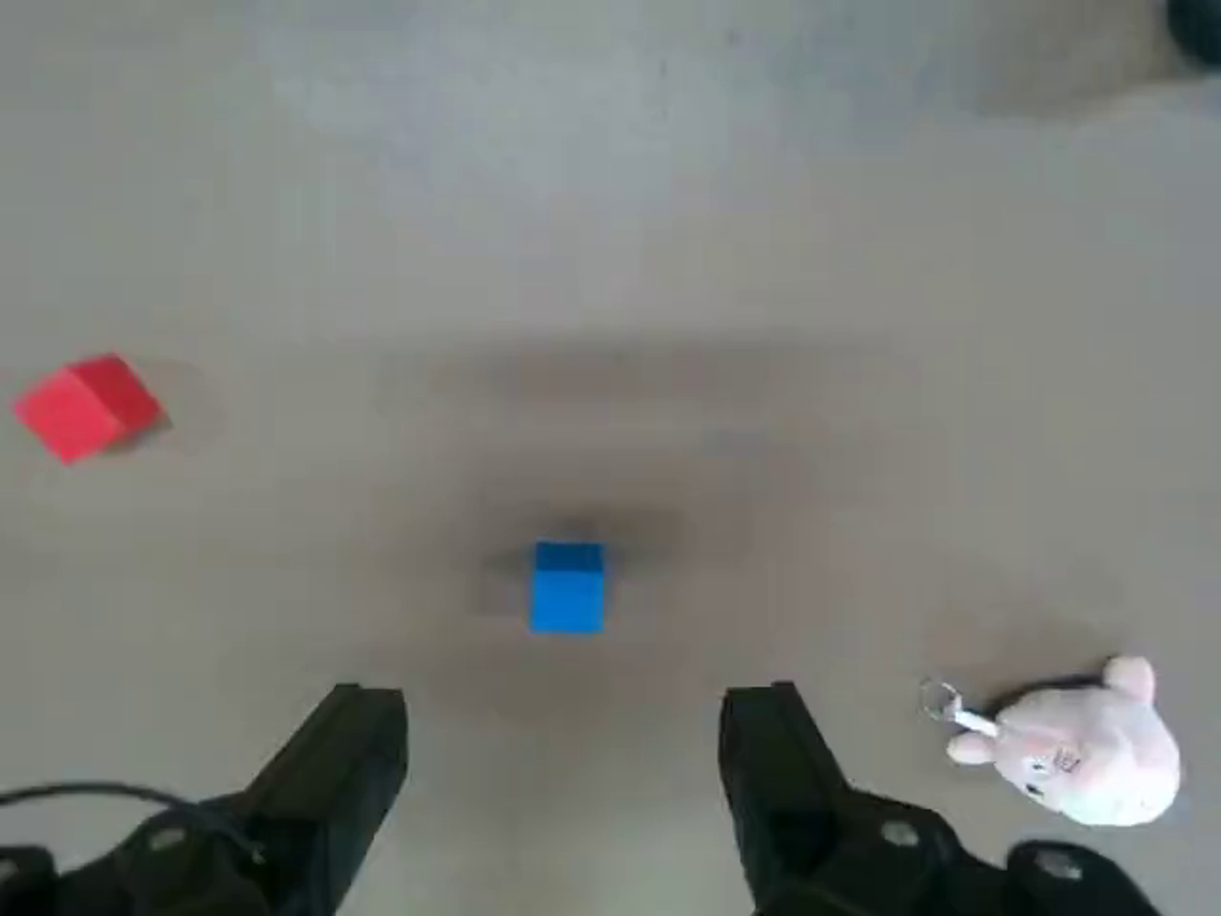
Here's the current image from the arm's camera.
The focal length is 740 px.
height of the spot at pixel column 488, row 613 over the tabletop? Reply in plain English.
Its height is 0.0 cm.
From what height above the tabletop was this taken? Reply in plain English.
It's 37.0 cm up.
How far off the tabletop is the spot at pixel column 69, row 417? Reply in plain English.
Its height is 3.6 cm.
